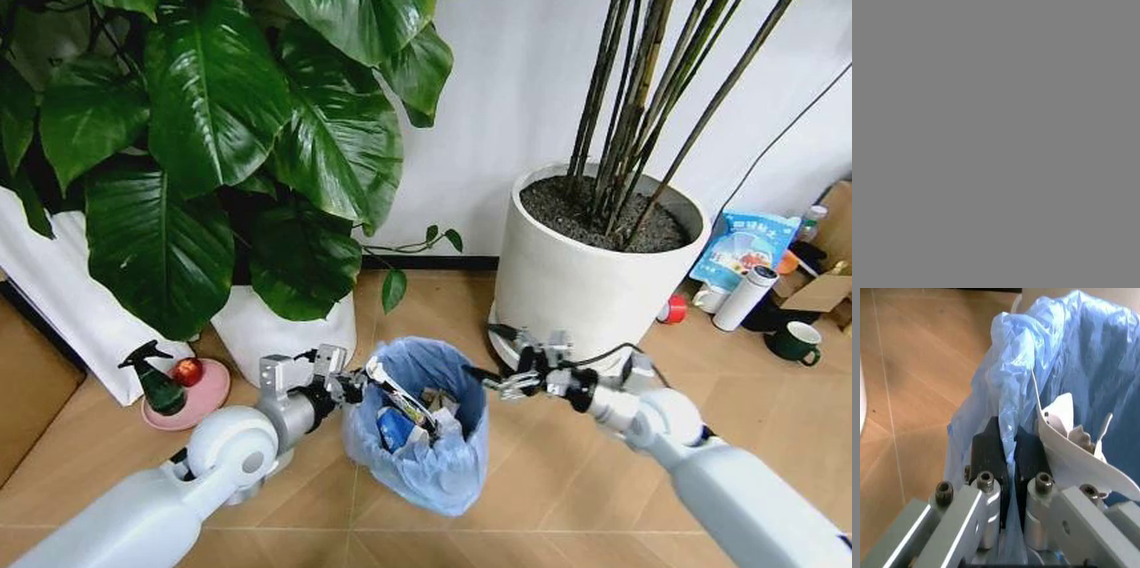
Q: If you measured straight from the surface at (945, 522) to the bag at (1114, 371) with a ruler, what would you get? Answer in a sentence.
A: The Euclidean distance from the surface at (945, 522) to the bag at (1114, 371) measures 18.7 cm.
Q: Would you say the bag at (1114, 371) sits under 9 cm away from the camera?
A: No.
Q: Depth to the surface at (966, 500), please. Answer in a sentence.
A: Relative to the camera, the surface at (966, 500) sits at a depth of 7.6 cm.
Q: Please verify whether the lens is less than 90 cm from the surface at (909, 432).
A: Yes.
Q: How far into the scene is the surface at (1104, 349), counting from the camera? Answer in a sentence.
A: The image puts the surface at (1104, 349) at a depth of 18.3 cm.
